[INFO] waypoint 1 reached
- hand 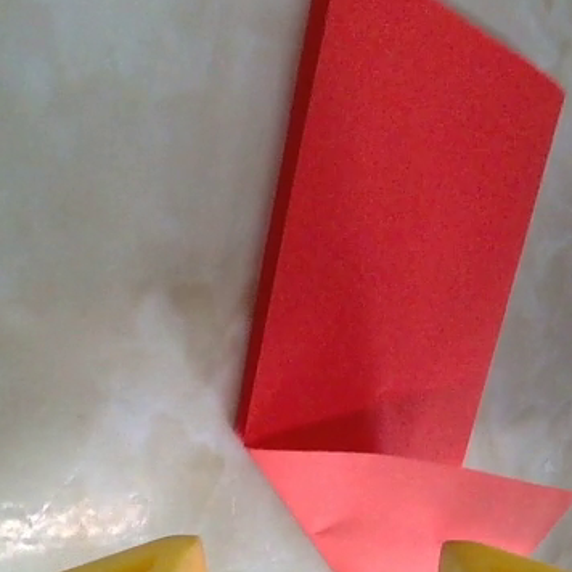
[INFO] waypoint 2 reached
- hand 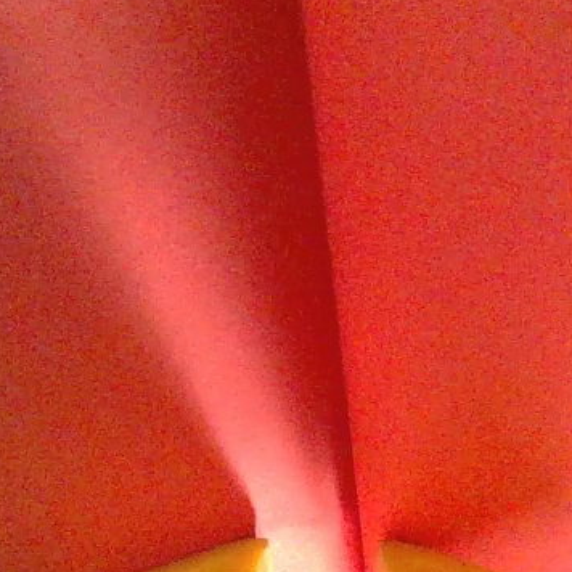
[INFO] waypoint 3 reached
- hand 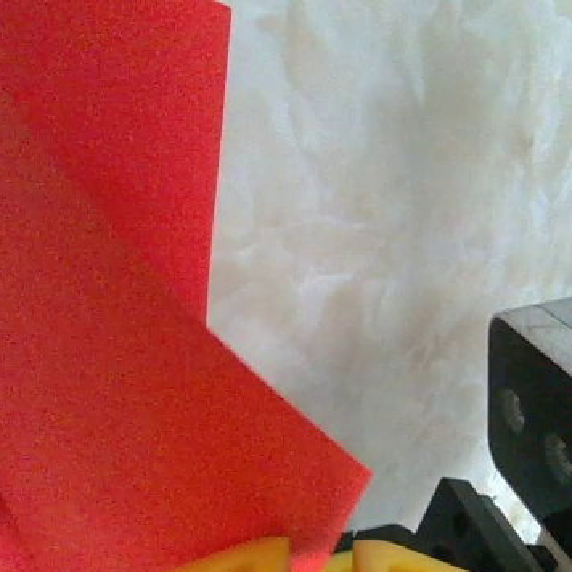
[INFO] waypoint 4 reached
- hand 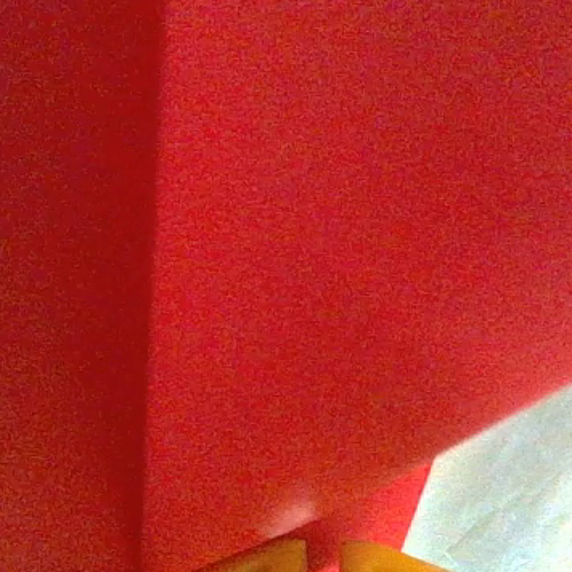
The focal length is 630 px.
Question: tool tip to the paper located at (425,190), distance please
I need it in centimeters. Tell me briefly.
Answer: About 5.6 cm from the paper located at (425,190).

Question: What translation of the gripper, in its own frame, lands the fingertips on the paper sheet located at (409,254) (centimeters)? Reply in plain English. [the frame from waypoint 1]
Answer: To get to the paper sheet located at (409,254): 2.2 cm right, 2.0 cm up and 8.8 cm forward.

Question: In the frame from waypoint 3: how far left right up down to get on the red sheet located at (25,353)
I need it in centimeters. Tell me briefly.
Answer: I'd say 3.9 cm left and 3.5 cm up.

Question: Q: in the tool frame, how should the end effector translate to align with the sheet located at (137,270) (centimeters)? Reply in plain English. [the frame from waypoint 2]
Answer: Needs 1.8 cm left and 5.1 cm up to point at the sheet located at (137,270).

